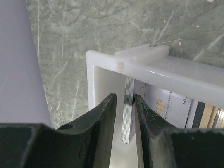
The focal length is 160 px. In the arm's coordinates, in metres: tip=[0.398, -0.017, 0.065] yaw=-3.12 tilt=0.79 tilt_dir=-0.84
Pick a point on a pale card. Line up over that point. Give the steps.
Pale card: pixel (165, 106)
Spot straight below the gripper: (133, 98)
Gap right in the image ≈ 0.019 m
Gap up in the image ≈ -0.017 m
Image right, in the arm's axes = (cos(yaw), sin(yaw)) = (cos(-3.12), sin(-3.12)) = (-1.000, -0.022)
Image up, in the arm's axes = (-sin(yaw), cos(yaw)) = (0.022, -1.000)
Move = gap right × image right + gap up × image up = 0.019 × (-1.000, -0.022) + (-0.017) × (0.022, -1.000) = (-0.019, 0.017) m
Goal = tip + move = (0.398, -0.017) + (-0.019, 0.017) = (0.379, 0.000) m
Length of the move = √((-0.019)² + 0.017²) = 0.025 m
Lined up before the move (within 0.02 m)? 0.025 ≥ 0.02, so no
